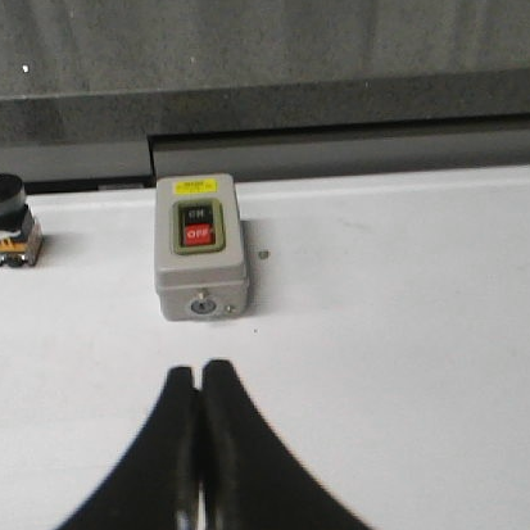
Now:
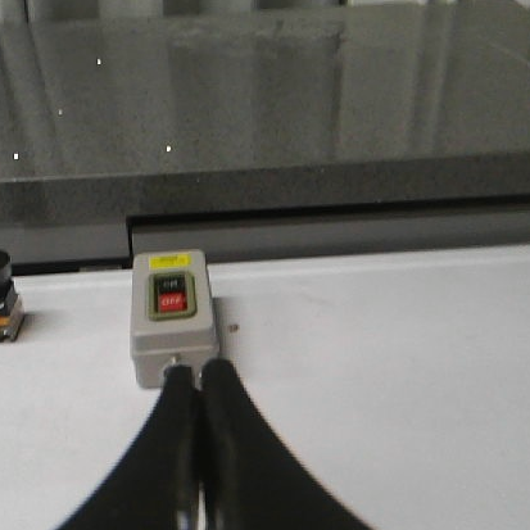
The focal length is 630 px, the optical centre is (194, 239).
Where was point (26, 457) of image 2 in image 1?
[48, 395]
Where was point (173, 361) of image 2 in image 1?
[201, 296]
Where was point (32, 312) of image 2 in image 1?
[51, 235]
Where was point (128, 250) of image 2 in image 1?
[151, 169]
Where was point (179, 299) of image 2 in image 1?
[206, 231]
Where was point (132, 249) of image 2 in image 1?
[155, 168]
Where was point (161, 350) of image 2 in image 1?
[187, 286]
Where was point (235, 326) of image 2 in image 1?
[266, 253]
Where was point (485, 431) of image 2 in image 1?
out of view
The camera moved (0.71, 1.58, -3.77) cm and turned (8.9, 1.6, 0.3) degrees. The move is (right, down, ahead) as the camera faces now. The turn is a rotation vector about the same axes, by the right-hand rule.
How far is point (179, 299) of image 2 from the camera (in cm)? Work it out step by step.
Same point in image 1: (206, 231)
Lens distortion: small
Corrected for the turn = (206, 231) rotated by (-8.9, -1.6, -0.3) degrees = (189, 329)
Parallax in y = 329 − 299 = 30 px
Pixels from centre = 329 − 239 = 90 px
Depth = (focal length × move down − pixels from centre × move ahead) ÷ parallax = (630 × 1.58 − 90 × (-3.77)) ÷ 30 = (995.4 − (-339.3)) ÷ 30 = 1334.7 ÷ 30 = 44.5 cm
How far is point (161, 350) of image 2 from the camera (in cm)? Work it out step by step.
Same point in image 1: (187, 286)
Lens distortion: small
Corrected for the turn = (187, 286) rotated by (-8.9, -1.6, -0.3) degrees = (169, 387)
Parallax in y = 387 − 350 = 37 px
Pixels from centre = 387 − 239 = 148 px
Depth = (focal length × move down − pixels from centre × move ahead) ÷ parallax = (630 × 1.58 − 148 × (-3.77)) ÷ 37 = (995.4 − (-557.96)) ÷ 37 = 1553.36 ÷ 37 = 42.0 cm
